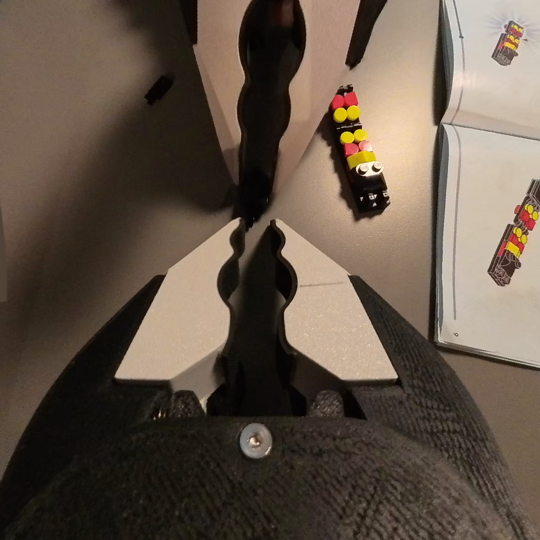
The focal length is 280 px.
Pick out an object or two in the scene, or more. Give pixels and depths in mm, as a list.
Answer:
- open instruction booklet [509, 184]: 161 mm

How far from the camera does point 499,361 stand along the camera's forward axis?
0.480 ft

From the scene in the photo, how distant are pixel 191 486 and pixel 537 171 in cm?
22.2

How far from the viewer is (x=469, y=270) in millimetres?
152

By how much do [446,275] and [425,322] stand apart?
0.090 ft

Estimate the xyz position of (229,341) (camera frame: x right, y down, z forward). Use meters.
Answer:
(-0.011, 0.018, 0.075)

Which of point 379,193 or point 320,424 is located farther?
point 379,193

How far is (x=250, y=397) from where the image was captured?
0.448 feet

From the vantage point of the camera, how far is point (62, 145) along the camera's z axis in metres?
0.158

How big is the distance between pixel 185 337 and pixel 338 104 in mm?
157

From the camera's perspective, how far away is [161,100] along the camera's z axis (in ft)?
0.553

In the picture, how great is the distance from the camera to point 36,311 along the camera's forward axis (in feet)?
0.455

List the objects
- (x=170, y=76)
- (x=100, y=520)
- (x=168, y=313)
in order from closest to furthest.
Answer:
(x=100, y=520) → (x=168, y=313) → (x=170, y=76)

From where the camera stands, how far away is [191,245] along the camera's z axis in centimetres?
15.0

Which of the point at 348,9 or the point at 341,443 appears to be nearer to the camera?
the point at 341,443

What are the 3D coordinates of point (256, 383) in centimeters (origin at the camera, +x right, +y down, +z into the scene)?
(-0.7, 5.3, 13.8)

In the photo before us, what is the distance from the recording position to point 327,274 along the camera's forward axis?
9.8 centimetres
